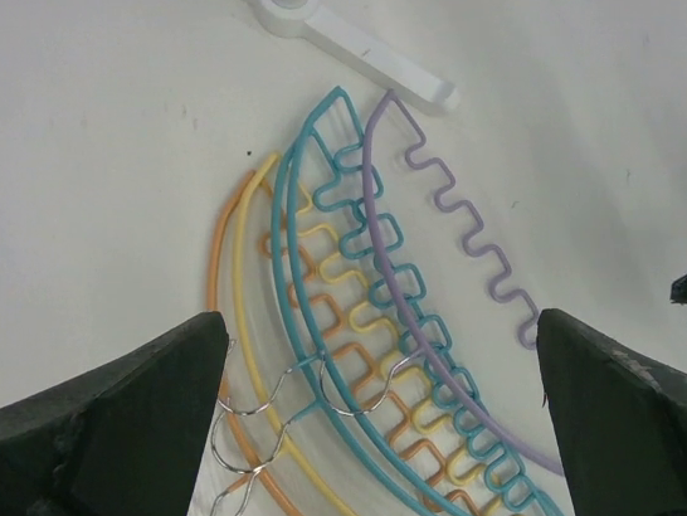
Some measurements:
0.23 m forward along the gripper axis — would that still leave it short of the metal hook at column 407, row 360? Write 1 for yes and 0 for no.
0
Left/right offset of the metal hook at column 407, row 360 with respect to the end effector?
About 1.9 cm right, I think.
